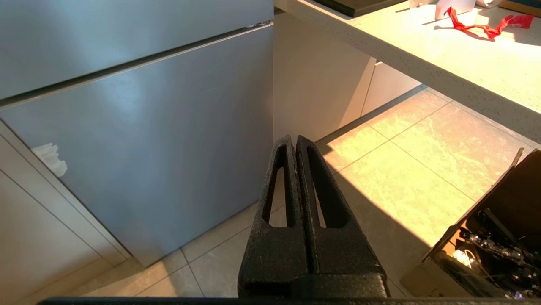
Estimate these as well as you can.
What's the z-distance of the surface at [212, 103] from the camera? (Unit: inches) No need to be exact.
I'd estimate 30 inches.
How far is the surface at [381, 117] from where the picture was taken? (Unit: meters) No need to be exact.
1.60 meters, roughly.
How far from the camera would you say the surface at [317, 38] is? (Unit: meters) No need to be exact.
About 0.94 meters from the camera.
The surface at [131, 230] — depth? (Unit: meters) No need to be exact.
0.87 meters or so.
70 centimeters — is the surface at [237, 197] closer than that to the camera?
no
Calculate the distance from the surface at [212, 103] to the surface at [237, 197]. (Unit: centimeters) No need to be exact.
Straight line: 47 centimeters.
